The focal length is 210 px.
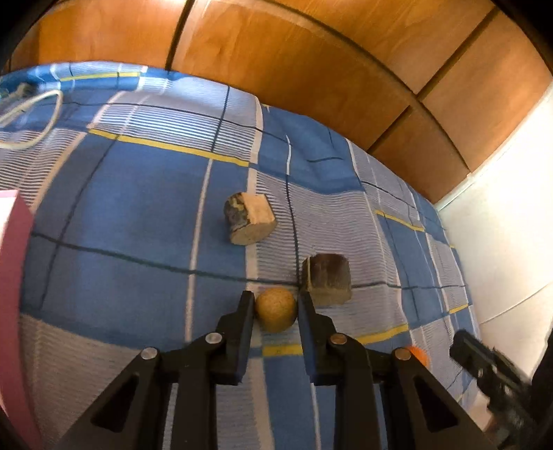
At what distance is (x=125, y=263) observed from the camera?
101 mm

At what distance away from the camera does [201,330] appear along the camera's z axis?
10.4 cm

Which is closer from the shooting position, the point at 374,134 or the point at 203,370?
the point at 203,370

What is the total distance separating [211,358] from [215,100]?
255 millimetres

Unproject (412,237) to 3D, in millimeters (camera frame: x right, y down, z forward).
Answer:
(216, 16, 293)

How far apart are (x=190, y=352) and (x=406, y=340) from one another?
0.672 feet

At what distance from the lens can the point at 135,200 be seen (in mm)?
126

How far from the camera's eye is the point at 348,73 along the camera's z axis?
25.7 cm

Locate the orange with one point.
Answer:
[419, 357]

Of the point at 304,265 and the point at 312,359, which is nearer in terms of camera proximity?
the point at 312,359

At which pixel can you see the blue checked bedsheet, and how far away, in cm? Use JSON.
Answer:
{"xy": [137, 207], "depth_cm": 12.4}

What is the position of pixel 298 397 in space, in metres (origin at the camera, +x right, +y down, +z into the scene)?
(0.014, 0.106, 0.101)

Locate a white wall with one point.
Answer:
[503, 224]

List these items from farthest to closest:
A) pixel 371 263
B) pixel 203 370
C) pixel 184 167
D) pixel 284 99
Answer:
pixel 284 99, pixel 371 263, pixel 184 167, pixel 203 370

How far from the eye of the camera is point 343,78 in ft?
0.87

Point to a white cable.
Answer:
(56, 113)

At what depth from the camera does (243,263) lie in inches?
5.58

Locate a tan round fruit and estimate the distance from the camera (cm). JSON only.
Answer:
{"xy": [277, 314], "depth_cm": 11.0}

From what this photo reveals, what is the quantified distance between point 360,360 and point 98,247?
0.480 feet

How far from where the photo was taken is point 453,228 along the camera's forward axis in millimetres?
503

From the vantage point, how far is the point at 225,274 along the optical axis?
13.1cm

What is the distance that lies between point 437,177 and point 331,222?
1.595 ft
